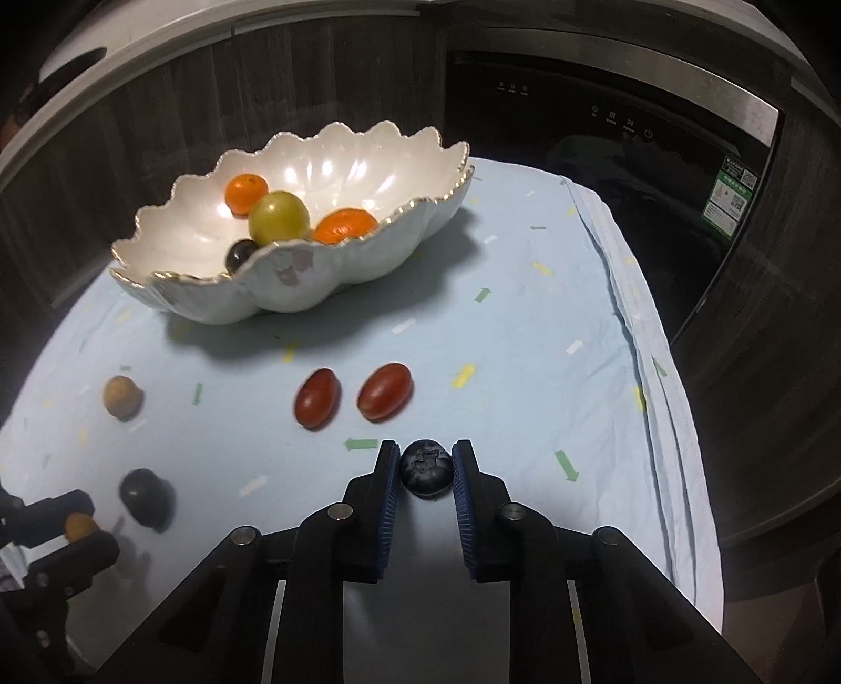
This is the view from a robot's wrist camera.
Printed on a clear overhead transparency and flipped over, which side of the green fruit near 278,217 would the dark fruit near 424,469 show up on, right or left?

Left.

Reading this photo right to left, which comes first, the green fruit near 278,217 or the dark fruit near 424,469?

The dark fruit.

If something moved straight from the lens to each object at the same pace, which trip, to the green fruit near 278,217 or the dark fruit near 424,469, would be slower?

The green fruit.

